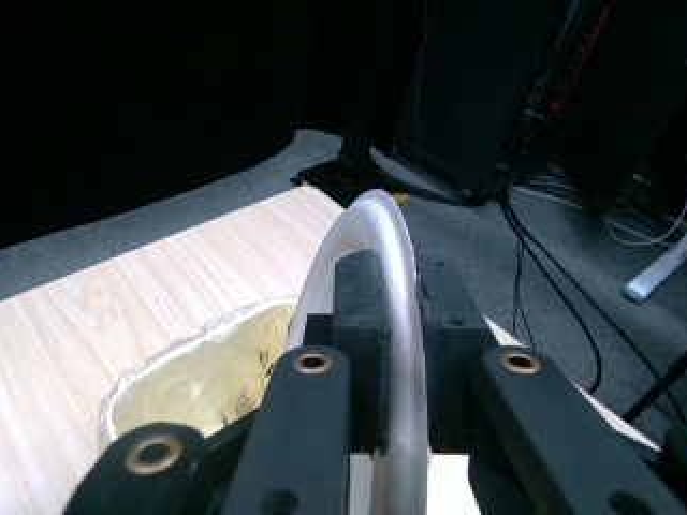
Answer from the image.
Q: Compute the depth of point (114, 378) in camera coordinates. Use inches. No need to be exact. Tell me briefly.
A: Estimated at 18 in.
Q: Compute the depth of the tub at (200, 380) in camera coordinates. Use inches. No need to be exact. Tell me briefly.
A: The tub at (200, 380) sits about 13 in away.
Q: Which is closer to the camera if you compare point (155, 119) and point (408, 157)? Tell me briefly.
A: Point (155, 119), it seems.
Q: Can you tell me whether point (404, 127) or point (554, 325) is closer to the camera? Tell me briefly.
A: Going with point (554, 325).
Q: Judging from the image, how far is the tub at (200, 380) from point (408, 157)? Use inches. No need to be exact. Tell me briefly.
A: The distance is about 70 in.
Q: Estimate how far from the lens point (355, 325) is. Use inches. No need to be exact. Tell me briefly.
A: Around 3 in.
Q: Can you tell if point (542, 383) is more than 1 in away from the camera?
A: yes
